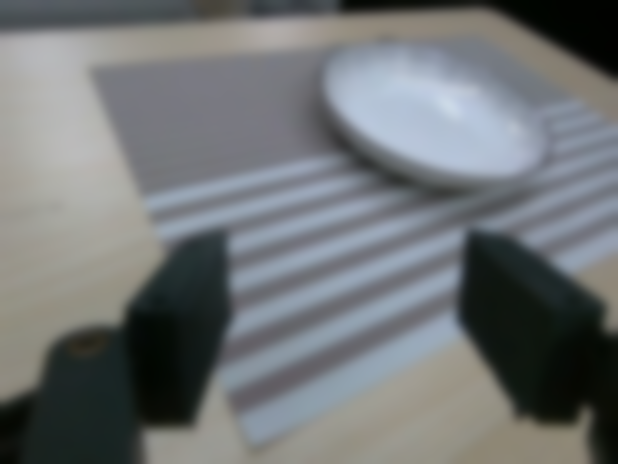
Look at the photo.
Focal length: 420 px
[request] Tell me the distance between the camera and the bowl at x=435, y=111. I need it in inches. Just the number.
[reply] 14.2
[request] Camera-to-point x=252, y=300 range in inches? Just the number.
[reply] 8.3
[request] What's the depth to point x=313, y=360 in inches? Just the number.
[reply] 7.7
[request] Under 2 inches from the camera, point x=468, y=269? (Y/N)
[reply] N.
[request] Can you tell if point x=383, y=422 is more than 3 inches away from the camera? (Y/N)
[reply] Y.
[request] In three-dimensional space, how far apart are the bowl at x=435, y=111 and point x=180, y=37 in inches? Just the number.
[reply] 9.4
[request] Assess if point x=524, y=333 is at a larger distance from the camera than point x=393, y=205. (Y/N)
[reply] N.
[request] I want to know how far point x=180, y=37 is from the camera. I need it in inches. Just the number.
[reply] 15.0
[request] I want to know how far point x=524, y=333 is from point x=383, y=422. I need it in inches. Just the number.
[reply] 4.8
